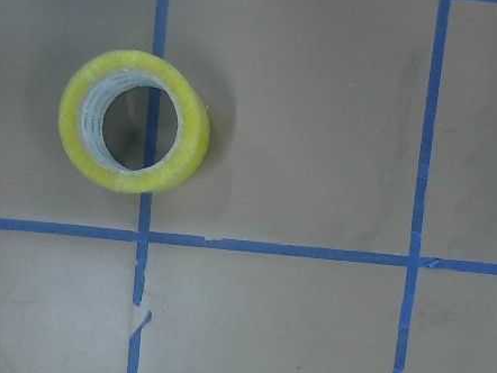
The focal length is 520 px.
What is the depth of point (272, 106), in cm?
46.2
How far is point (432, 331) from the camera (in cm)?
48.4
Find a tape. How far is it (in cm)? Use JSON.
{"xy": [115, 72], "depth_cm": 41.4}
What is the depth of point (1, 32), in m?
0.452
